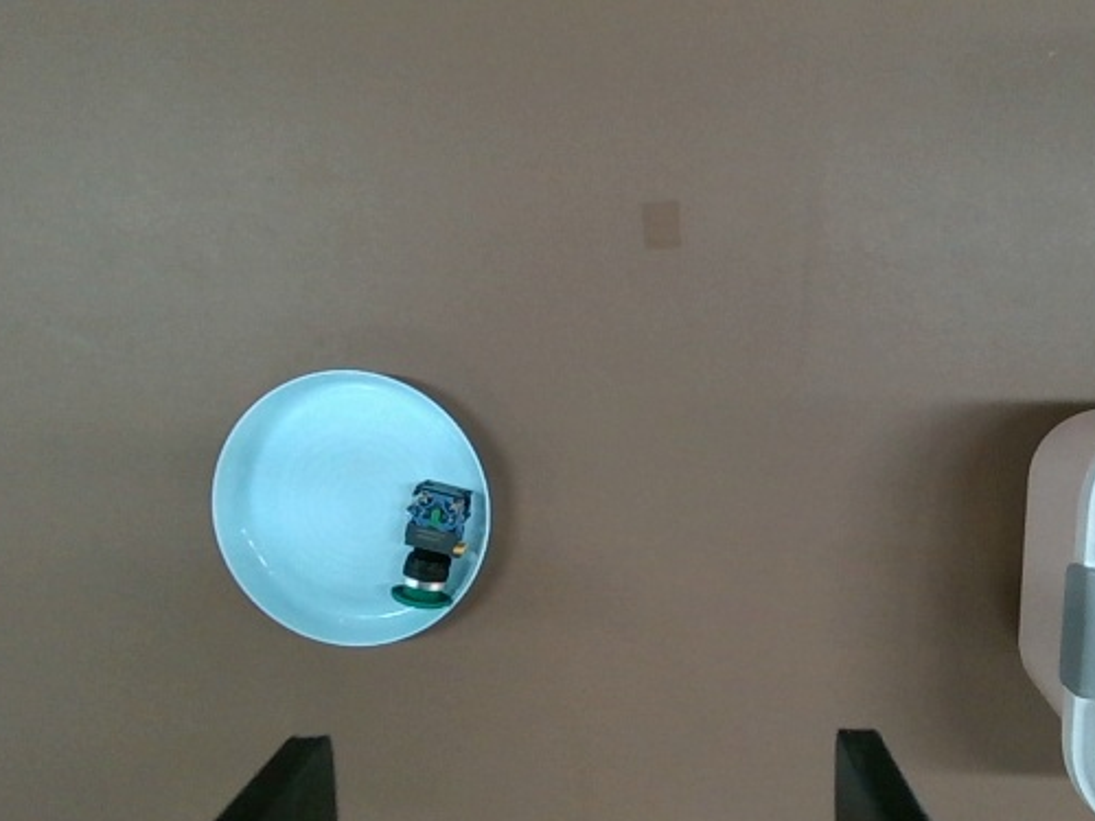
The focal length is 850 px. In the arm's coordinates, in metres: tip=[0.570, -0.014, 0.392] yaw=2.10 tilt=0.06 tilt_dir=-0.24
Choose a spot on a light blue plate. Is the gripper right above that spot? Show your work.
Light blue plate: pixel (323, 463)
Spot straight below the gripper: (653, 444)
Offset right in the image ≈ -0.219 m
Offset up in the image ≈ -0.008 m
Image right, in the arm's axes = (cos(yaw), sin(yaw)) = (cos(2.10), sin(2.10)) = (-0.505, 0.863)
Image up, in the arm's axes = (-sin(yaw), cos(yaw)) = (-0.863, -0.505)
Move = offset right * image right + offset up * image up = -0.219 * (-0.505, 0.863) + (-0.008) * (-0.863, -0.505) = (0.117, -0.185) m
Target = tip + move = (0.570, -0.014) + (0.117, -0.185) = (0.687, -0.199) m
Distance to move = sqrt(0.117^2 + (-0.185)^2) = 0.219 m
Lined up (within 0.02 m)? 0.219 >= 0.02, so no
